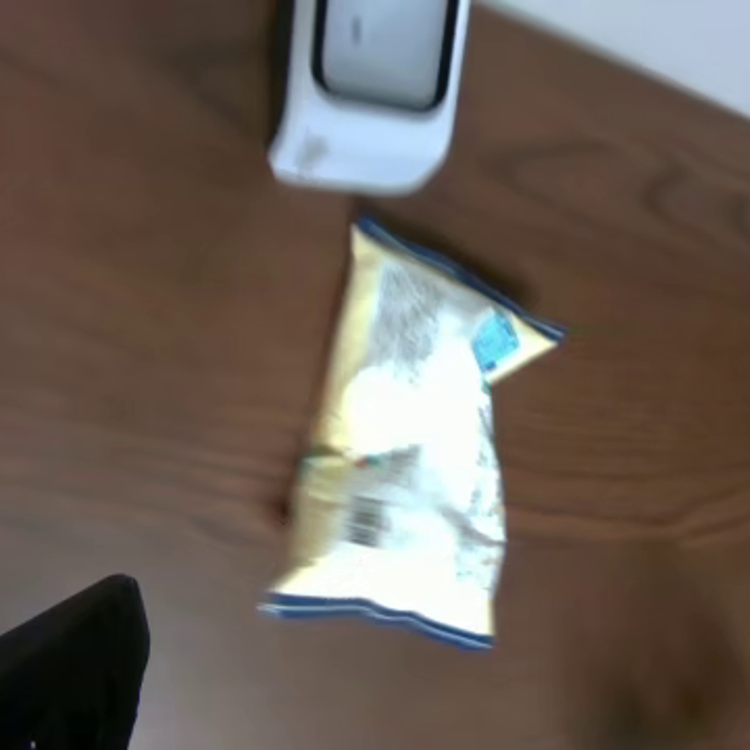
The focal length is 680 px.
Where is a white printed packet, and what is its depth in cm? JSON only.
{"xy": [396, 488], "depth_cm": 36.0}
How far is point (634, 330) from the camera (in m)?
0.496
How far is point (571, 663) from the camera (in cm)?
46.6
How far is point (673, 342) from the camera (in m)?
0.514
